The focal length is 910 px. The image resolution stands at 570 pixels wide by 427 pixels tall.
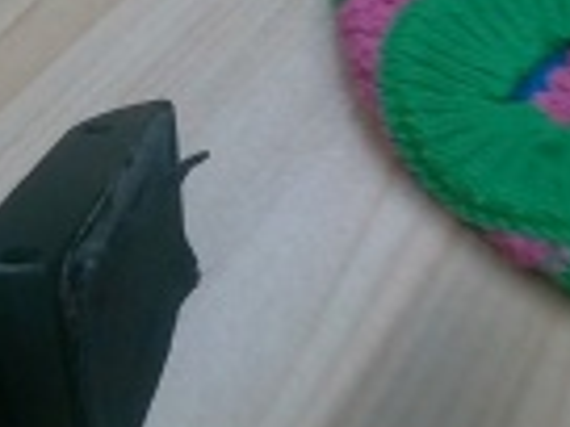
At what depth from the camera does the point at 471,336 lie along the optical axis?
14.7cm

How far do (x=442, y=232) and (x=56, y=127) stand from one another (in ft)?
0.241

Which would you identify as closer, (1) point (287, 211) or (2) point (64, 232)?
(2) point (64, 232)

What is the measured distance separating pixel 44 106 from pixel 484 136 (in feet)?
0.269

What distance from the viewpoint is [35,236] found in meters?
0.079

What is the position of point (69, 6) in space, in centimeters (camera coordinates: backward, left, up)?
(-18.4, 4.2, 4.1)

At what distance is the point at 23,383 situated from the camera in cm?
7.8

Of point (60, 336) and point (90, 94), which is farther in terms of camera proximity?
point (90, 94)

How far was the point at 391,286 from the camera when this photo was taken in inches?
5.99

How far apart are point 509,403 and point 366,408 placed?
0.89 inches

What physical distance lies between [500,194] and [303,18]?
0.055 metres

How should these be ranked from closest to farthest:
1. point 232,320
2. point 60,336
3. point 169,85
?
1. point 60,336
2. point 232,320
3. point 169,85

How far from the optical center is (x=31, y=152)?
6.71 inches

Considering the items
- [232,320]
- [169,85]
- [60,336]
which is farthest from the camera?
[169,85]

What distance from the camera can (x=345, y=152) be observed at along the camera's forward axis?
0.539 ft

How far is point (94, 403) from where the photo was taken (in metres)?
0.079

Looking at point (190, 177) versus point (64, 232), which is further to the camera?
point (190, 177)

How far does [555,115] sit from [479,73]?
15 mm

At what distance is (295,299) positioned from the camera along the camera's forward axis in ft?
0.502

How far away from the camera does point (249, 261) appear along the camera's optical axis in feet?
0.515

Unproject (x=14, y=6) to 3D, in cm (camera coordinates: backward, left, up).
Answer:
(-18.6, 5.3, 4.1)

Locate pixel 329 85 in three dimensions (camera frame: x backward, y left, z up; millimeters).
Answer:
(-171, -9, 24)

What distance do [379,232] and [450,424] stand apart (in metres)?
0.035
